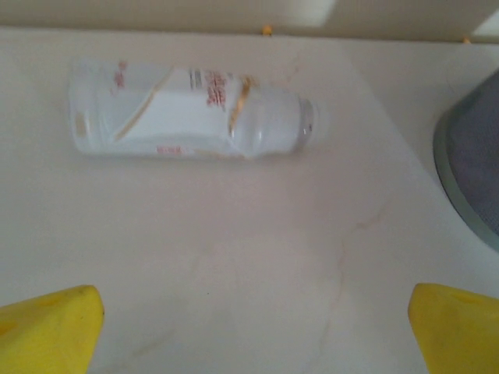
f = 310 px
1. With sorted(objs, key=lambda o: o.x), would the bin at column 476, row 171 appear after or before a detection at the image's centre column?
after
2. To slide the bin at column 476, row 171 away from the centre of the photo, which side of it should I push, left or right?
left
